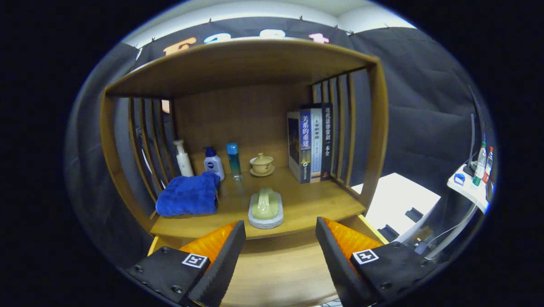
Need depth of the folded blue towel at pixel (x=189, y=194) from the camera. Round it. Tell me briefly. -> Roughly 31 centimeters.
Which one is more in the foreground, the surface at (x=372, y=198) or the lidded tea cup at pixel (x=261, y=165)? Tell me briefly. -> It looks like the surface at (x=372, y=198) is nearer.
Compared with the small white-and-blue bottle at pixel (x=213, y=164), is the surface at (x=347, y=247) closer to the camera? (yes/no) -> yes
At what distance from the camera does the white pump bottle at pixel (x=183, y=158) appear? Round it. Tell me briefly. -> Close to 46 centimeters.
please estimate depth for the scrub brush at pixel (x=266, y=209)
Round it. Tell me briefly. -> The scrub brush at pixel (x=266, y=209) sits about 28 centimeters away.
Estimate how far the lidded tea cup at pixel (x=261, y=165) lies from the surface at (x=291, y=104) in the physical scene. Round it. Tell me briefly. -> They're about 29 centimeters apart.
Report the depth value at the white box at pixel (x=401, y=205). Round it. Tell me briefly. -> 41 centimeters, roughly.
